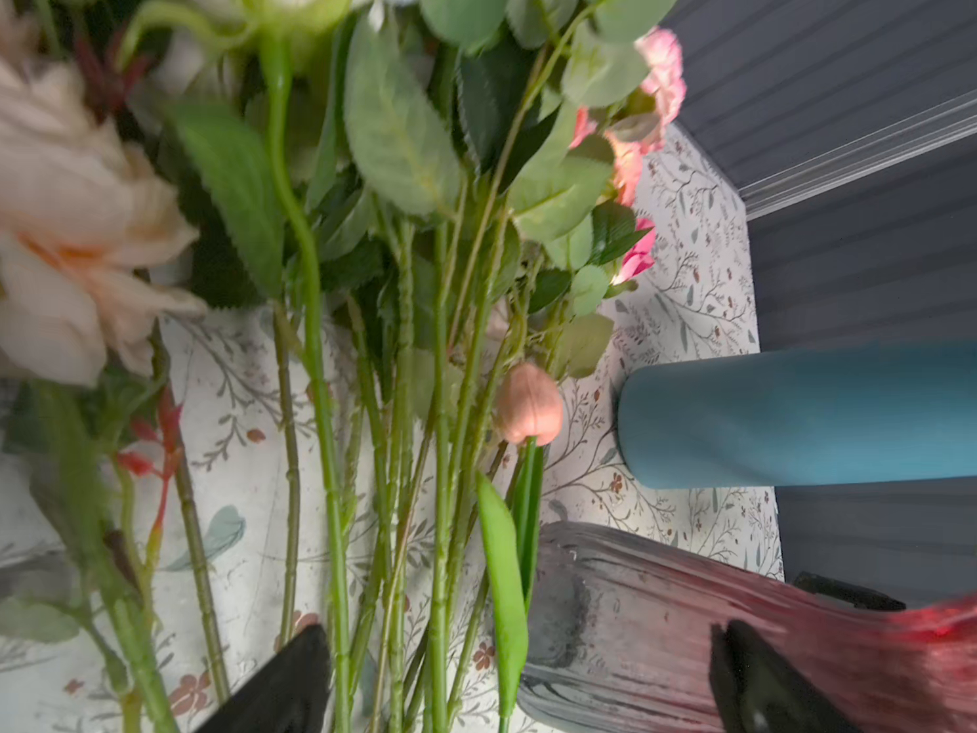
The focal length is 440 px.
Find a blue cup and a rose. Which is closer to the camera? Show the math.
Blue cup: pixel (878, 411), depth ≈ 24.0 cm
Rose: pixel (21, 187), depth ≈ 8.8 cm
Comparison: 8.8 < 24.0
Closer to the camera: rose
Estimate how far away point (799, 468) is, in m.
0.281
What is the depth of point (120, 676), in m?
0.125
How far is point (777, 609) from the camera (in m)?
0.177
